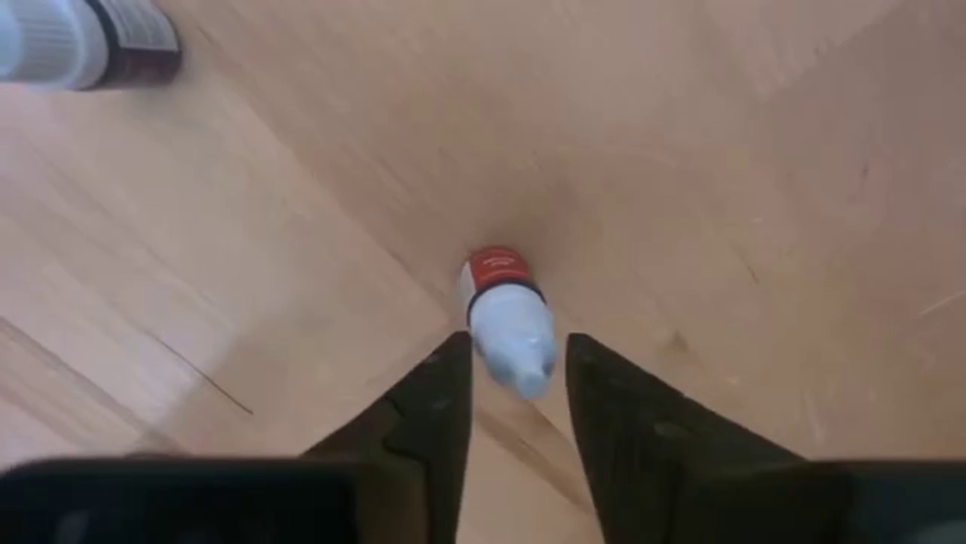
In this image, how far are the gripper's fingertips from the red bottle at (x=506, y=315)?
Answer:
about 1.3 centimetres
